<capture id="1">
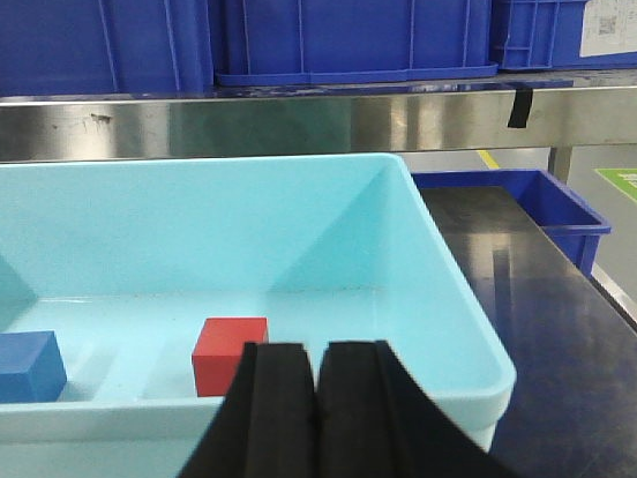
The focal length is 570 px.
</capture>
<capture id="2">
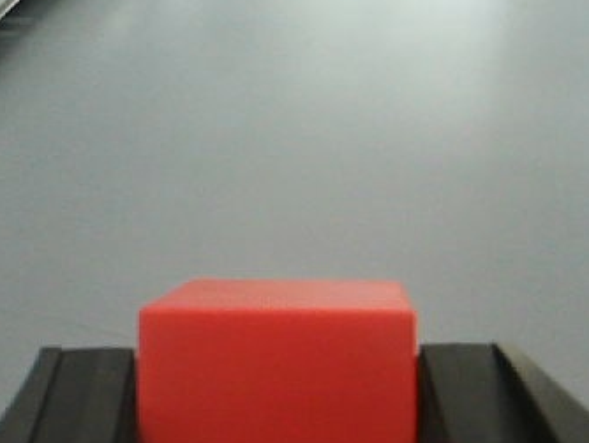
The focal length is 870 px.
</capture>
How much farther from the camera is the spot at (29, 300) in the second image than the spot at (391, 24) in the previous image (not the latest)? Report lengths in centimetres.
95 centimeters
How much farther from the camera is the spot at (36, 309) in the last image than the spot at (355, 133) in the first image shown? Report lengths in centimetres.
107 centimeters
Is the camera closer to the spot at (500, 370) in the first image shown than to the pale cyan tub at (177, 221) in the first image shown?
Yes
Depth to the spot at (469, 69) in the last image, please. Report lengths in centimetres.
210 centimeters
